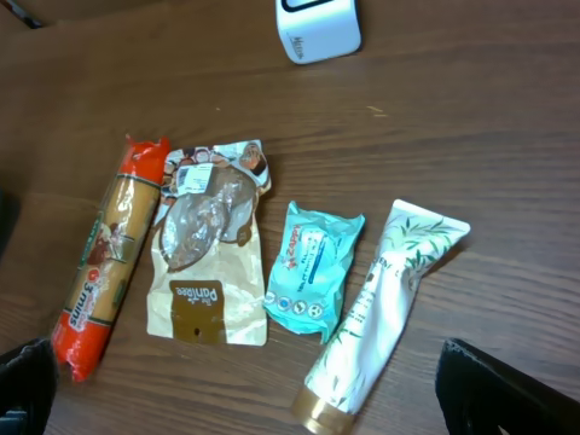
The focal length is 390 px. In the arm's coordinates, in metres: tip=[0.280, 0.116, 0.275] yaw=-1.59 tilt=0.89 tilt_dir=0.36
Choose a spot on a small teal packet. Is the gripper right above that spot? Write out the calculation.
Small teal packet: pixel (303, 295)
Going straight down, the gripper lands at: (384, 369)
Offset right in the picture ≈ -0.063 m
Offset up in the picture ≈ 0.064 m
Picture right, in the arm's axes = (cos(yaw), sin(yaw)) = (cos(-1.59), sin(-1.59)) = (-0.019, -1.000)
Picture up, in the arm's axes = (-sin(yaw), cos(yaw)) = (1.000, -0.019)
Move = offset right * picture right + offset up * picture up = -0.063 * (-0.019, -1.000) + 0.064 * (1.000, -0.019) = (0.065, 0.062) m
New position = tip + move = (0.280, 0.116) + (0.065, 0.062) = (0.345, 0.178) m
Distance to move = sqrt(0.065^2 + 0.062^2) = 0.090 m
Lined up (within 0.02 m)? 0.090 >= 0.02, so no
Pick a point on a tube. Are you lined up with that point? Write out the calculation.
Tube: pixel (422, 233)
Going straight down, the gripper lands at: (384, 369)
Offset right in the picture ≈ 0.045 m
Offset up in the picture ≈ 0.104 m
Picture right, in the arm's axes = (cos(yaw), sin(yaw)) = (cos(-1.59), sin(-1.59)) = (-0.019, -1.000)
Picture up, in the arm's axes = (-sin(yaw), cos(yaw)) = (1.000, -0.019)
Move = offset right * picture right + offset up * picture up = 0.045 * (-0.019, -1.000) + 0.104 * (1.000, -0.019) = (0.103, -0.047) m
New position = tip + move = (0.280, 0.116) + (0.103, -0.047) = (0.383, 0.069) m
Distance to move = sqrt(0.103^2 + (-0.047)^2) = 0.113 m
Lined up (within 0.02 m)? 0.113 >= 0.02, so no
